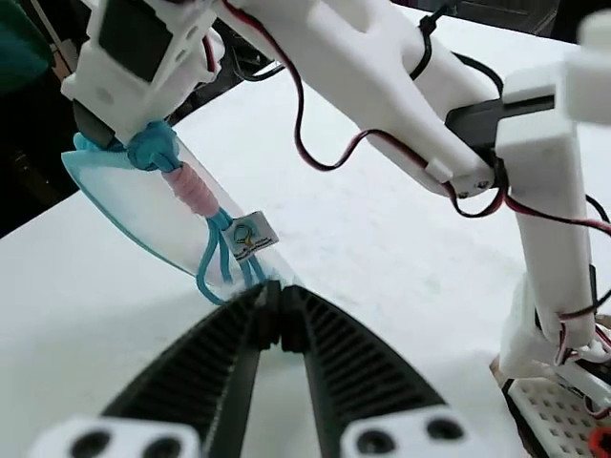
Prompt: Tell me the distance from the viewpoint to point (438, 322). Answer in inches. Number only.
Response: 14.7

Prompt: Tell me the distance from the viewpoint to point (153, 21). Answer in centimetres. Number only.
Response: 17.5

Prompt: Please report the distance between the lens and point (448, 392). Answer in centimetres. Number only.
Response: 33.9

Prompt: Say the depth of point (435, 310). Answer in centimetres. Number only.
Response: 38.1

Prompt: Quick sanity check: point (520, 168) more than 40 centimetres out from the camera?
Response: No

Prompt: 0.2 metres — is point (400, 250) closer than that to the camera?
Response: No

